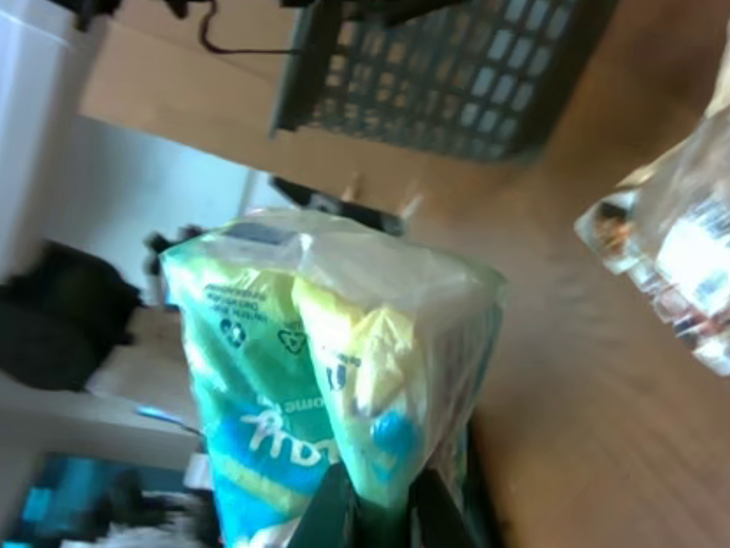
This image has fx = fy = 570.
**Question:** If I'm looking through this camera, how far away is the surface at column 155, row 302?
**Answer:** Depth: 444 millimetres.

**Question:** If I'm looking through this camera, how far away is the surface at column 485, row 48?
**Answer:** Depth: 528 millimetres.

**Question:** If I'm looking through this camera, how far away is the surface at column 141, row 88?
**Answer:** Depth: 839 millimetres.

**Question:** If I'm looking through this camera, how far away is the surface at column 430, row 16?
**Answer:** Depth: 504 millimetres.

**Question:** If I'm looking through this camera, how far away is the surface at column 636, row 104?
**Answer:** Depth: 470 millimetres.

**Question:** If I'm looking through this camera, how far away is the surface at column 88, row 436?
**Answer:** Depth: 4692 millimetres.

